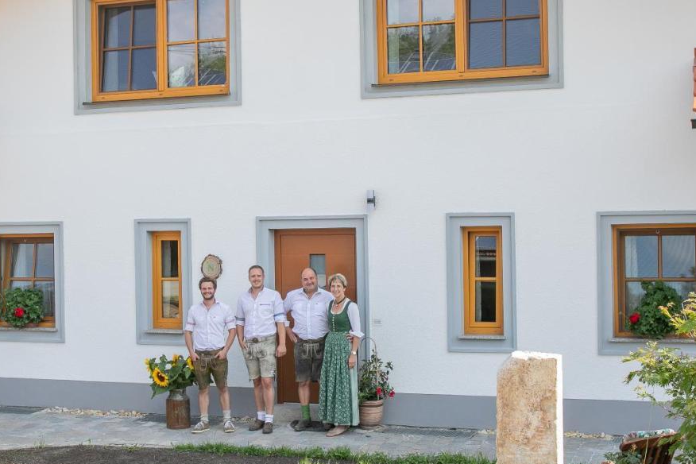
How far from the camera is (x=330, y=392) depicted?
10413 millimetres

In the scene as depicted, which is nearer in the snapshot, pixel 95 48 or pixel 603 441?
pixel 603 441

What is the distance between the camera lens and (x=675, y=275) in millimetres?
10156

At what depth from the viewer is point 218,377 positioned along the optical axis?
1083cm

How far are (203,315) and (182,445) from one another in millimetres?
1360

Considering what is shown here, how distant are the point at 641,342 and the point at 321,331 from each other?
9.91 ft

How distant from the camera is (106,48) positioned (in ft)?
39.1

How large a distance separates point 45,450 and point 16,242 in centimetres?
317

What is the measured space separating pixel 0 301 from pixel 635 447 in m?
8.17

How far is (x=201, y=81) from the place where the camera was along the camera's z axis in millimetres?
11526

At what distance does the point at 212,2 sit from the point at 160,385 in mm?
4088

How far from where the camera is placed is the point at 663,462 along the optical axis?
6.57 m

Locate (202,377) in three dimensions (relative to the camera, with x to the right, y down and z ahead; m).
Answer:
(-1.46, 1.45, 10.82)

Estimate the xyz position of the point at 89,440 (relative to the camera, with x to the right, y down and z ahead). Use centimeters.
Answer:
(-251, 203, 1047)

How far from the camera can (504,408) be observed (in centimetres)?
485

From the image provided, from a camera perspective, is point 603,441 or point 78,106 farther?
point 78,106

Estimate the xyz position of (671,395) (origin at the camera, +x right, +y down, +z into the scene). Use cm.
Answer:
(187, 94, 634)

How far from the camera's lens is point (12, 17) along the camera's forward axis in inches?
473

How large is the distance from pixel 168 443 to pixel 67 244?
2.84 m

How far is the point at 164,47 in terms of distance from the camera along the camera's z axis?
11617 mm
